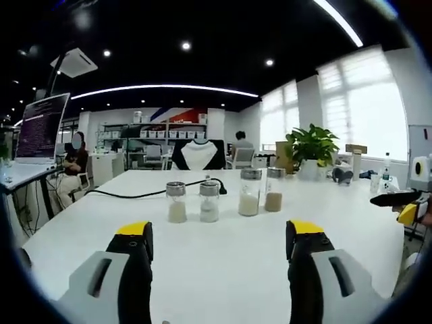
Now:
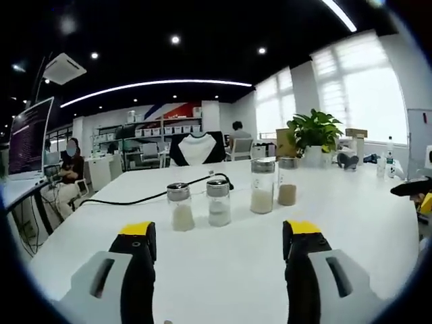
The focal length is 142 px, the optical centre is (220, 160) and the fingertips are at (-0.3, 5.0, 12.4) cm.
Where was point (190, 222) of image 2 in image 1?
[183, 216]
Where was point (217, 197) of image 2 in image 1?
[208, 196]
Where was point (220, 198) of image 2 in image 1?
[211, 198]
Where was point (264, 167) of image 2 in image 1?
[252, 174]
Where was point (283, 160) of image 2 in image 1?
[271, 170]
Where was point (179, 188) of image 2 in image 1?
[176, 185]
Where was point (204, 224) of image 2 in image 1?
[196, 219]
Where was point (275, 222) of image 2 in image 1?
[259, 224]
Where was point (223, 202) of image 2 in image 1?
[212, 201]
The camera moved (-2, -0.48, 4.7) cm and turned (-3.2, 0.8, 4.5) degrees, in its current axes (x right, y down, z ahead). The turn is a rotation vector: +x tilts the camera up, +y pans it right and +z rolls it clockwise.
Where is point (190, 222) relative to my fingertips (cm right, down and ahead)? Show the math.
In image 1: (183, 216)
Lens distortion: small
Corrected for the turn = (183, 216) rotated by (3.2, -0.8, -4.5) degrees = (186, 210)
Disparity in y = 210 − 222 = -12 px
Pixels from centre = 210 − 160 = 50 px
Depth = (focal length × move down − pixels from centre × move ahead) ÷ disparity = (142 × (-0.48) − 50 × 4.7) ÷ (-12) = (-68.16 − 235) ÷ (-12) = -303.16 ÷ (-12) = 25.3 cm
Right of the camera ≈ -5.9 cm
Down from the camera ≈ 11.9 cm
Offset = (right, down, depth) − fingertips = (-5.9, 11.9, 25.3) − (-0.3, 5.0, 12.4) = (-5.6, 6.9, 12.9) cm
Would closing now pinch that exact spot? no
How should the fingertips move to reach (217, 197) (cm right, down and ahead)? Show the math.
In image 1: (208, 196)
Lens distortion: small
Corrected for the turn = (208, 196) rotated by (3.2, -0.8, -4.5) degrees = (209, 189)
Disparity in x = 209 − 217 = -8 px, too small to triangulate
Estimated depth ≈ 26.1 cm
Right of the camera ≈ -0.7 cm
Down from the camera ≈ 6.9 cm
Offset = (right, down, depth) − fingertips = (-0.7, 6.9, 26.1) − (-0.3, 5.0, 12.4) = (-0.4, 1.9, 13.7) cm
Would closing now pinch that exact spot? no
